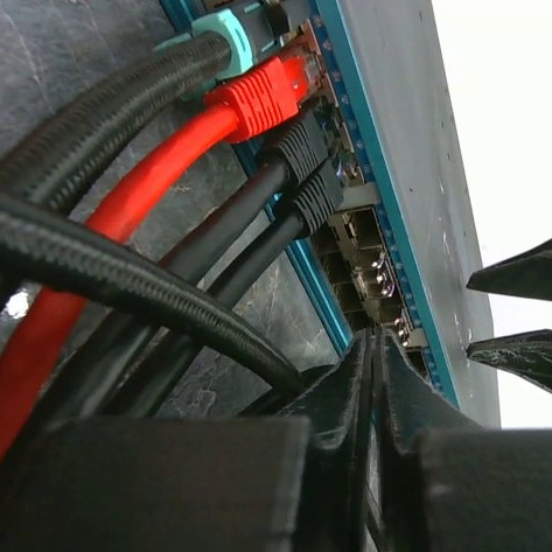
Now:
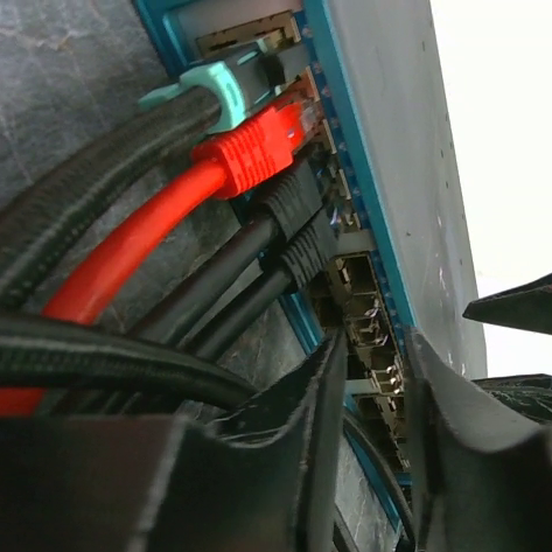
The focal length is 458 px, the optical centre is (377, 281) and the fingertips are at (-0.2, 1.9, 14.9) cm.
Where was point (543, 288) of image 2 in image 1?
[542, 254]
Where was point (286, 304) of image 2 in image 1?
[296, 259]
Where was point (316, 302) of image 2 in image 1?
[325, 259]
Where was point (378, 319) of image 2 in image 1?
[385, 271]
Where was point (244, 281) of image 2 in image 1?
[253, 233]
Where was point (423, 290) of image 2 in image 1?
[427, 248]
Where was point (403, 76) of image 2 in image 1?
[401, 40]
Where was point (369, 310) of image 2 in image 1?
[376, 262]
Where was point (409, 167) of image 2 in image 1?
[410, 128]
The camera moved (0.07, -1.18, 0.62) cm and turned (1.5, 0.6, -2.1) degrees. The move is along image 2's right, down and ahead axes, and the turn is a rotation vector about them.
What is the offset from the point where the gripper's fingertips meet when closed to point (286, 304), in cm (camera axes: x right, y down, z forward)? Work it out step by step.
In image 1: (296, 259)
Lens distortion: small
Corrected for the turn = (296, 259) rotated by (-1.5, -0.6, 2.1) degrees = (292, 268)
Disparity in y = 268 - 304 = -36 px
Pixels from centre = 268 - 281 = -13 px
Depth = (focal length * move down - pixels from centre * move ahead) / disparity = (458 * (-1.18) - (-13) * 0.62) / (-36) = (-540.44 - (-8.06)) / (-36) = -532.38 / (-36) = 14.8 cm
Right of the camera = (x - centre x) * depth / focal length = (286 - 377) * 14.8 / 458 = -2.9 cm
Down from the camera = (y - centre y) * depth / focal length = (304 - 281) * 14.8 / 458 = 0.7 cm
From the fingertips = (right, down, depth) - fingertips = (-2.9, 0.7, 14.8) - (-0.2, 1.9, 14.9) = (-2.7, -1.2, -0.1) cm
Between the fingers? maybe
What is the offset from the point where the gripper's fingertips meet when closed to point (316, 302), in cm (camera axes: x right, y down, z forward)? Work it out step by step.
In image 1: (325, 259)
Lens distortion: small
Corrected for the turn = (325, 259) rotated by (-1.5, -0.6, 2.1) degrees = (321, 269)
Disparity in y = 269 - 302 = -33 px
Pixels from centre = 269 - 281 = -12 px
Depth = (focal length * move down - pixels from centre * move ahead) / disparity = (458 * (-1.18) - (-12) * 0.62) / (-33) = (-540.44 - (-7.44)) / (-33) = -533 / (-33) = 16.2 cm
Right of the camera = (x - centre x) * depth / focal length = (316 - 377) * 16.2 / 458 = -2.2 cm
Down from the camera = (y - centre y) * depth / focal length = (302 - 281) * 16.2 / 458 = 0.7 cm
From the fingertips = (right, down, depth) - fingertips = (-2.2, 0.7, 16.2) - (-0.2, 1.9, 14.9) = (-2.0, -1.2, 1.3) cm
Between the fingers? no
